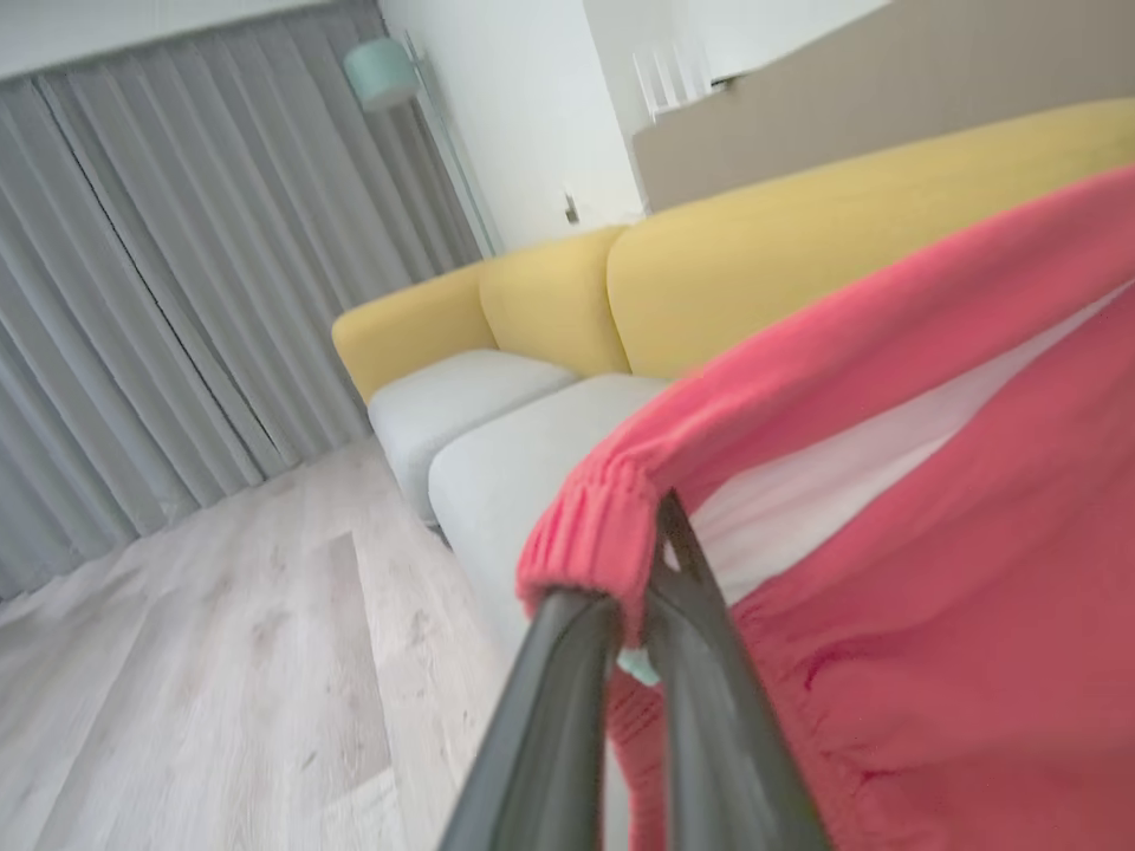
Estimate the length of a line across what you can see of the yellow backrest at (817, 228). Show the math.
True size ≈ 101.2 cm
Endpoints: (615, 318), (1111, 100)
Apparent size = sqrt((1111 - 615)^2 + (318 - 100)^2) = 542 px
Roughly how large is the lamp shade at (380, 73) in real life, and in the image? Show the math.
True size ≈ 27.9 cm
Endpoints: (353, 88), (410, 59)
Apparent size = sqrt((410 - 353)^2 + (88 - 59)^2) = 64 px
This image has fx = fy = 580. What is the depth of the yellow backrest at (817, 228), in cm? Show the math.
Depth = focal length * true size / apparent size = 580 * 101.2 / 542 = 108.3 cm
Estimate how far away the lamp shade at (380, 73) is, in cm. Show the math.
Depth = focal length * true size / apparent size = 580 * 27.9 / 64 = 252.8 cm
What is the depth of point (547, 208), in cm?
227.3
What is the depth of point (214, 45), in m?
2.579
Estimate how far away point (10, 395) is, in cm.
247.5
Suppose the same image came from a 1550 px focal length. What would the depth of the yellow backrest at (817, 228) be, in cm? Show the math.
Depth = focal length * true size / apparent size = 1550 * 101.2 / 542 = 289.4 cm
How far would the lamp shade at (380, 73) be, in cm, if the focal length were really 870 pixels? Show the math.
Depth = focal length * true size / apparent size = 870 * 27.9 / 64 = 379.3 cm
